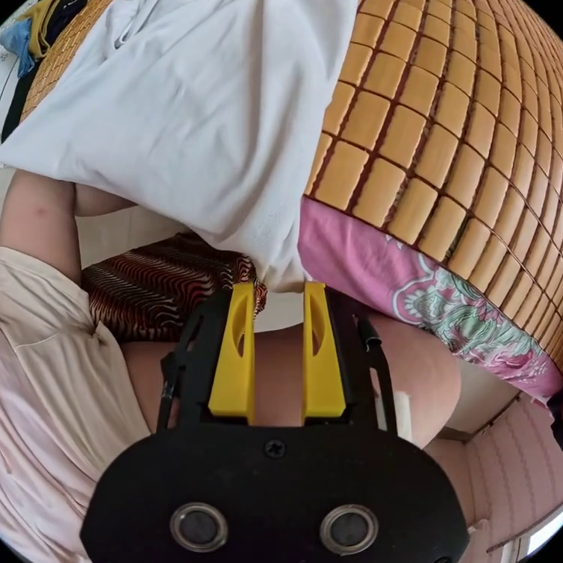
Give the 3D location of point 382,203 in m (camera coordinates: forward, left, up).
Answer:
(0.127, -0.069, 0.053)

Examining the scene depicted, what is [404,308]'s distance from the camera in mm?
167

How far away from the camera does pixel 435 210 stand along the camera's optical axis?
0.388ft

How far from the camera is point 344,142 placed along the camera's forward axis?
0.121m

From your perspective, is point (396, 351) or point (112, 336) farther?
point (112, 336)

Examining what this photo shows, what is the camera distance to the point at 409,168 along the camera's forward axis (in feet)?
0.378

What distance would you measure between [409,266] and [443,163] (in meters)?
0.080

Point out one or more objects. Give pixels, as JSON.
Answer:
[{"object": "shirt", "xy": [216, 68]}]

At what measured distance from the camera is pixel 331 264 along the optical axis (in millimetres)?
168

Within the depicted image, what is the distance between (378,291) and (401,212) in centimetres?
6.9

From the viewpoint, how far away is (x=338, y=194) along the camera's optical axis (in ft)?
0.434

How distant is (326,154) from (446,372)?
8.24 inches

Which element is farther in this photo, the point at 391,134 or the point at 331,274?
the point at 331,274

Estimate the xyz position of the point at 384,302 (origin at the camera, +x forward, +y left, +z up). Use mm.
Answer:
(173, -92, -18)

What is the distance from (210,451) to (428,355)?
18.6cm

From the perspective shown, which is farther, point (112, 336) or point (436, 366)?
point (112, 336)

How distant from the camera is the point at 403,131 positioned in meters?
0.107

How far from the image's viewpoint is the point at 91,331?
0.241 metres
